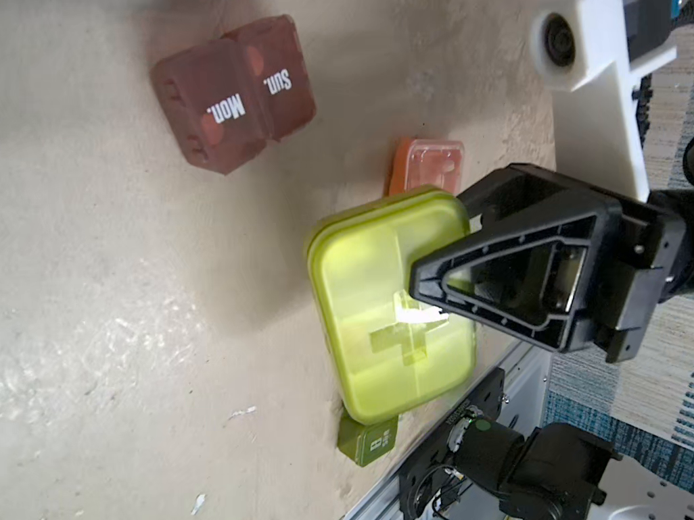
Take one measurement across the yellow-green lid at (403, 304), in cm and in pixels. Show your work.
Actual span ≈ 9.3 cm
Edge pixels: (376, 202), (429, 399)
Span in the image = √((429 − 376)² + (399 − 202)²) = 204 px
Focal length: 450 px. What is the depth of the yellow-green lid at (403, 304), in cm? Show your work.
Depth = focal length × actual span ÷ span in the image = 450 × 9.3 ÷ 204 = 20.5 cm
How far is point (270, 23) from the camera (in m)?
0.17
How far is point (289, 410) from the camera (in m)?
0.27
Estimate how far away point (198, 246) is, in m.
0.19
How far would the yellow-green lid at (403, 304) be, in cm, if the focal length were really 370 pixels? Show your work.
Depth = focal length × actual span ÷ span in the image = 370 × 9.3 ÷ 204 = 16.9 cm
